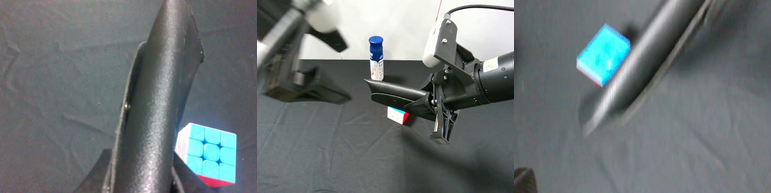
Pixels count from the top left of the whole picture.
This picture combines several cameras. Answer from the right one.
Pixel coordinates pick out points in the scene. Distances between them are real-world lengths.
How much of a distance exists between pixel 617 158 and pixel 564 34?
0.610ft

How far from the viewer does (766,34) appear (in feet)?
1.309

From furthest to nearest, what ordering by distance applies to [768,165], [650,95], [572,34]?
[572,34]
[650,95]
[768,165]

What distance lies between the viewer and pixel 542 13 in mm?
481

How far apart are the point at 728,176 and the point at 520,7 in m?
0.369

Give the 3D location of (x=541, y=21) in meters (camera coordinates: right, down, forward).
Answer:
(-0.141, -0.105, 0.478)

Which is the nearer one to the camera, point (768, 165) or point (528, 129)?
point (768, 165)

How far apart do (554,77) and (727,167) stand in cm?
25.2

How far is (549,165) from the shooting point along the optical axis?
1.423 feet

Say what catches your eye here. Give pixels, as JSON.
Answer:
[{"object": "pouch", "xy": [649, 55]}]

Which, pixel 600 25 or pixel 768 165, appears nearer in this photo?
pixel 768 165

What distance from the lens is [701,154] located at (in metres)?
0.391

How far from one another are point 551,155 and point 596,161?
0.062 m

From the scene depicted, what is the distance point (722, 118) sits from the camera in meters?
0.393

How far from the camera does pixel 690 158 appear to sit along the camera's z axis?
0.393m

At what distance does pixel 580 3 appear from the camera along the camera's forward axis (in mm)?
469

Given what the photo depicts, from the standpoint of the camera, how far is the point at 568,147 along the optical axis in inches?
17.04

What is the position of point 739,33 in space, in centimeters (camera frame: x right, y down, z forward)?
(11.8, -7.7, 40.7)
